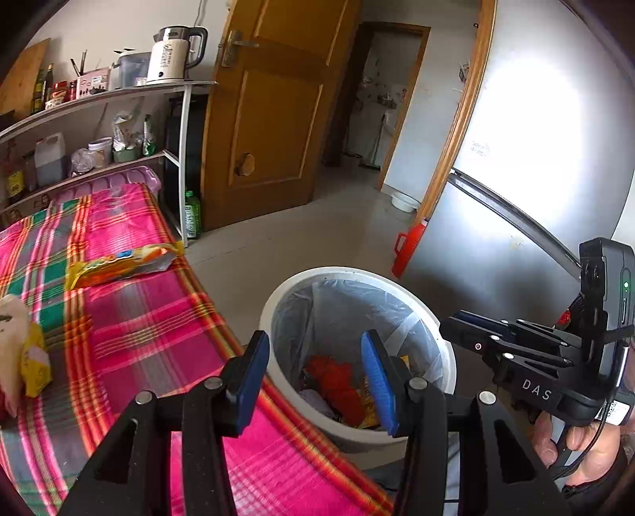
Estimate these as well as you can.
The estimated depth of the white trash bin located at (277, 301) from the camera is 26.7 centimetres.
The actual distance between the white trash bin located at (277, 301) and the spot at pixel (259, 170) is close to 107.9 centimetres.
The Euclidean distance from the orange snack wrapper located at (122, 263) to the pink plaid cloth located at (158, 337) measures 8.1 centimetres.
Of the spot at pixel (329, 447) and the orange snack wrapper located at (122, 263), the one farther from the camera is the orange snack wrapper located at (122, 263).
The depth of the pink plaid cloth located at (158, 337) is 15.3 centimetres.
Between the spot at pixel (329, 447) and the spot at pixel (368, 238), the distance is 143.5 centimetres.
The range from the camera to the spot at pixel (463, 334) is 14.9 centimetres.
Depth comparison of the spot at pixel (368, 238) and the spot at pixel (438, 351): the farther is the spot at pixel (368, 238).
